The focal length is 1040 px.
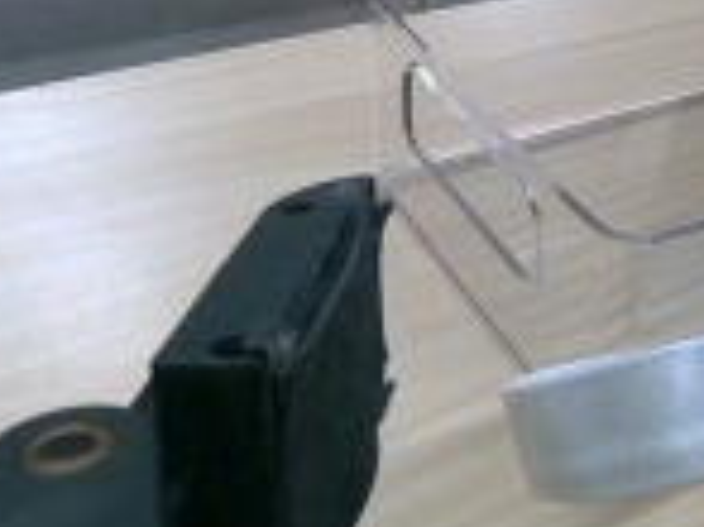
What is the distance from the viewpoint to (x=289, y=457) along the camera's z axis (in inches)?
3.00

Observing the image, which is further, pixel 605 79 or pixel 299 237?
pixel 605 79

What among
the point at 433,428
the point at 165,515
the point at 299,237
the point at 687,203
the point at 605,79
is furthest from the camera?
the point at 605,79

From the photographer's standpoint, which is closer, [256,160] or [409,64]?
[409,64]

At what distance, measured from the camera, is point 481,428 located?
0.974 feet

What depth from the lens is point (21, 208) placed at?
38.2cm

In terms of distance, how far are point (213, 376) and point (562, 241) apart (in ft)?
0.642

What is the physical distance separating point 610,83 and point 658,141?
1.38 inches

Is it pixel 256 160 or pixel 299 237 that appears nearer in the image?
pixel 299 237

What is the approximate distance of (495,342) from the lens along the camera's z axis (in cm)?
32.2

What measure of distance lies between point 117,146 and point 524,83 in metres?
0.156

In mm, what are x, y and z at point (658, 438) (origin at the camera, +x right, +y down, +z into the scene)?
(50, 29, 166)

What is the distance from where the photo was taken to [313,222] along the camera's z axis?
0.094m

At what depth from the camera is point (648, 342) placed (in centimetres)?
25.8

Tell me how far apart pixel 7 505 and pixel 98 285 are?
0.289 metres

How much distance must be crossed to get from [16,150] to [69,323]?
10.0 cm

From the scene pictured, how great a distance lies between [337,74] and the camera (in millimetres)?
450

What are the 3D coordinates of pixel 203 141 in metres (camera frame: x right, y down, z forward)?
(-0.054, -0.047, 0.413)

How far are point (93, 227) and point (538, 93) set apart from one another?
0.570 feet

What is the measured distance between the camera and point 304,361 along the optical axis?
0.253ft

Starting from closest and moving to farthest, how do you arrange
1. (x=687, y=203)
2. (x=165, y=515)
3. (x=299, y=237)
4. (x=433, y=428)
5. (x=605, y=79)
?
1. (x=165, y=515)
2. (x=299, y=237)
3. (x=433, y=428)
4. (x=687, y=203)
5. (x=605, y=79)

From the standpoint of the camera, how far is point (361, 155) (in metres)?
0.404

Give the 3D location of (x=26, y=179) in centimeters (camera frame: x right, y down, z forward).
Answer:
(-11.2, -3.1, 39.5)
